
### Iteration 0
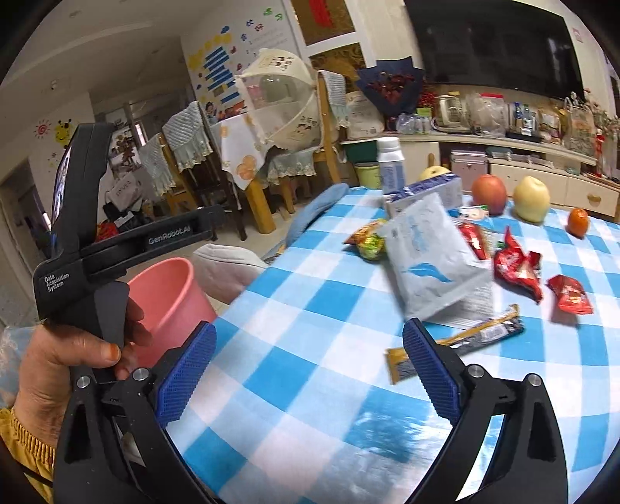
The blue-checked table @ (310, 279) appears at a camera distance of 32.2 centimetres.

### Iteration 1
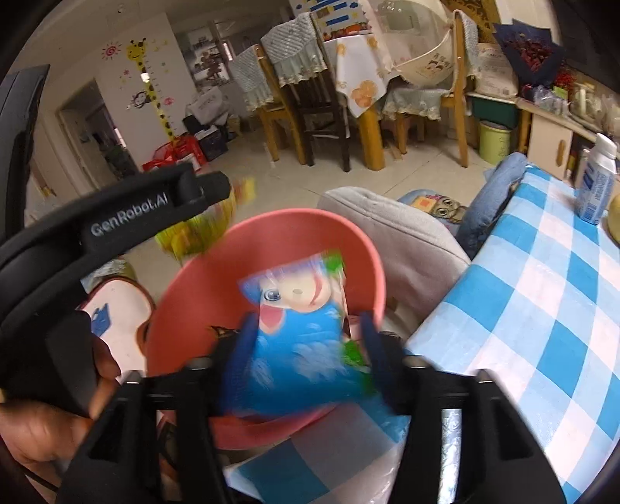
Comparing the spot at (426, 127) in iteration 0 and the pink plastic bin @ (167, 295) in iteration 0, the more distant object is the spot at (426, 127) in iteration 0.
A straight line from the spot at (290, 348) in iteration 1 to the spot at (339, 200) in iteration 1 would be 25.3 centimetres long.
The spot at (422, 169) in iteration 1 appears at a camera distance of 117.1 centimetres.
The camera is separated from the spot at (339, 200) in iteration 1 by 32.1 centimetres.
